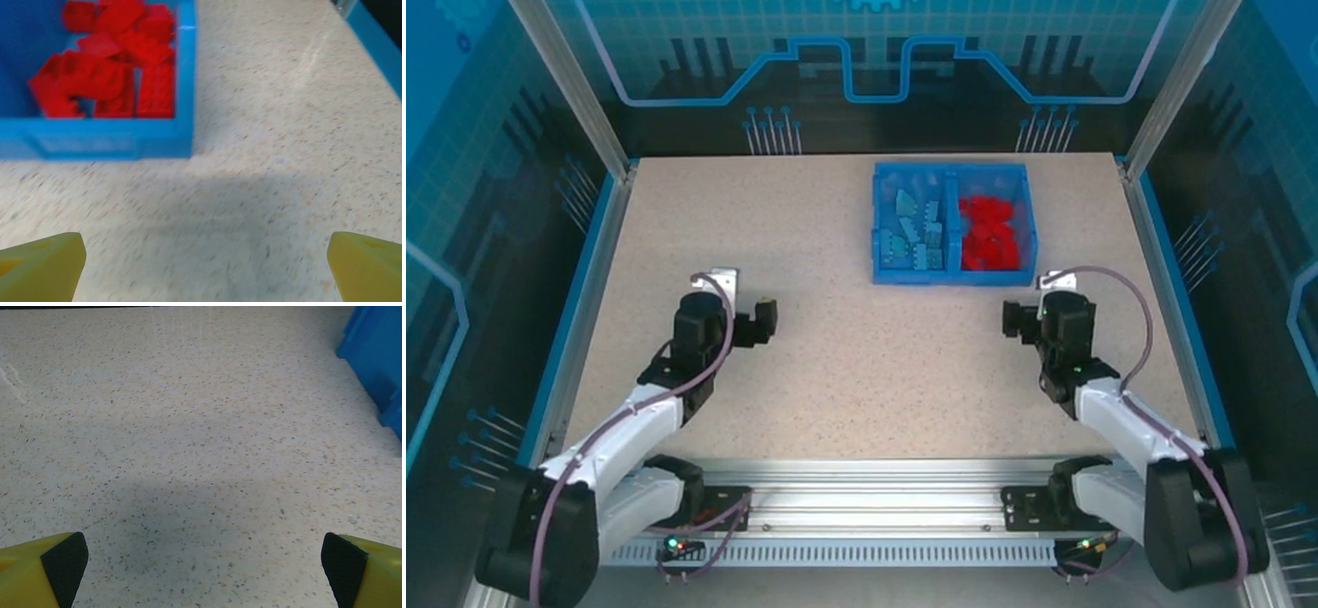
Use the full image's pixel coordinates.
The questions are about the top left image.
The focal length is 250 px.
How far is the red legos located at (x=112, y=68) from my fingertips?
Something like 0.186 metres.
